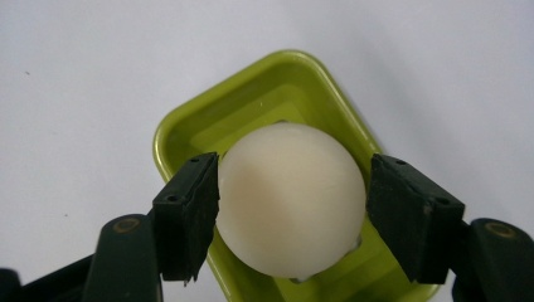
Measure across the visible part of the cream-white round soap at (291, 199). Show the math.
Physical span ≈ 6.6 cm
Edge pixels: (287, 277), (295, 124)
Span in pixels = sqrt((295 - 287)^2 + (277 - 124)^2) = 153 px
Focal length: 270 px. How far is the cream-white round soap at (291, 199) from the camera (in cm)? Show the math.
Distance from the camera = focal length * physical span / span in pixels = 270 * 6.6 / 153 = 11.6 cm
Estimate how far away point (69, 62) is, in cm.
17.7
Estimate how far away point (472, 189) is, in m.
0.150
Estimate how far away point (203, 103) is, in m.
0.130
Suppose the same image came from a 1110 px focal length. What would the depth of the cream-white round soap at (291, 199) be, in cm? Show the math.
Distance from the camera = focal length * physical span / span in pixels = 1110 * 6.6 / 153 = 47.9 cm
